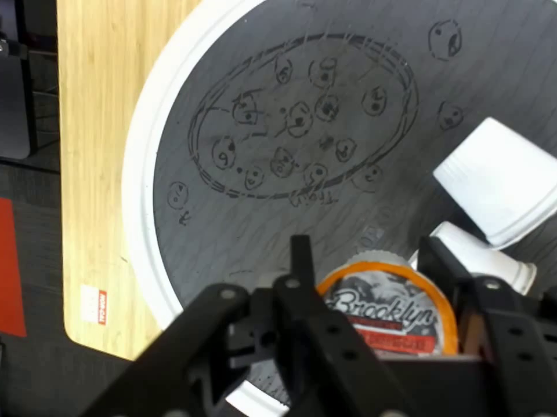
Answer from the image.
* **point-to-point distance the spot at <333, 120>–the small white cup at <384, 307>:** 11.7 cm
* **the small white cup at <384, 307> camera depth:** 13.8 cm
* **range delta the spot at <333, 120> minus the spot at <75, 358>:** -159.3 cm
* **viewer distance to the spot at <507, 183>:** 17.4 cm
